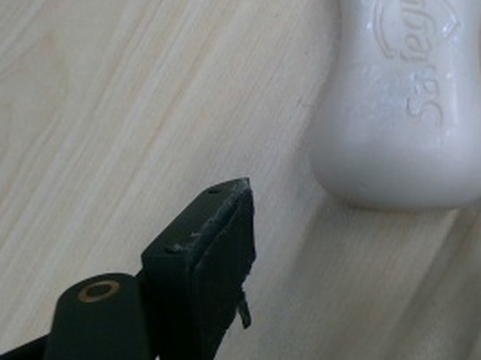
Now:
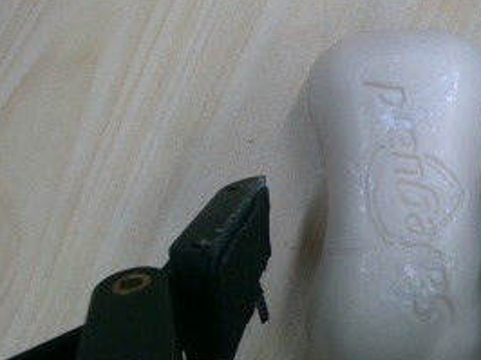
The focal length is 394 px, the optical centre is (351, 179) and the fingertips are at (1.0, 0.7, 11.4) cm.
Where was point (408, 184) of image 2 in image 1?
[411, 12]
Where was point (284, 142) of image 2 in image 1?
[307, 16]
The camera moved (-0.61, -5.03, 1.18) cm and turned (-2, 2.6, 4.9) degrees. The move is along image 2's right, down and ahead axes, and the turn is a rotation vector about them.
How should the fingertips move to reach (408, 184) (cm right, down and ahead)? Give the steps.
Match in image 1: (411, 12)
Lens distortion: small
Without the rotation = (411, 12) rotated by (2, -2.6, -4.9) degrees = (378, -7)
Shift in y = -7 - 184 = -191 px
Pixels from centre = -7 - 179 = -186 px
Depth = (focal length · move down - pixels from centre · move ahead) / shift = (394 · (-5.03) - (-186) · 1.18) / (-191) = (-1981.82 - (-219.48)) / (-191) = -1762.34 / (-191) = 9.2 cm
Right of the camera = (x - centre x) · depth / focal length = (408 - 351) · 9.2 / 394 = 1.3 cm
Down from the camera = (y - centre y) · depth / focal length = (184 - 179) · 9.2 / 394 = 0.1 cm
Offset = (right, down, depth) - fingertips = (1.3, 0.1, 9.2) - (1.0, 0.7, 11.4) = (0.3, -0.6, -2.2) cm
Between the fingers? maybe
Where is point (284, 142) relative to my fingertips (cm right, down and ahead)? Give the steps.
Match in image 1: (307, 16)
Lens distortion: small
Without the rotation = (307, 16) rotated by (2, -2.6, -4.9) degrees = (273, 4)
Shift in y = 4 - 142 = -138 px
Pixels from centre = 4 - 179 = -175 px
Depth = (focal length · move down - pixels from centre · move ahead) / shift = (394 · (-5.03) - (-175) · 1.18) / (-138) = (-1981.82 - (-206.5)) / (-138) = -1775.32 / (-138) = 12.9 cm
Right of the camera = (x - centre x) · depth / focal length = (284 - 351) · 12.9 / 394 = -2.2 cm
Down from the camera = (y - centre y) · depth / focal length = (142 - 179) · 12.9 / 394 = -1.2 cm
Offset = (right, down, depth) - fingertips = (-2.2, -1.2, 12.9) - (1.0, 0.7, 11.4) = (-3.2, -1.9, 1.5) cm
Between the fingers? no
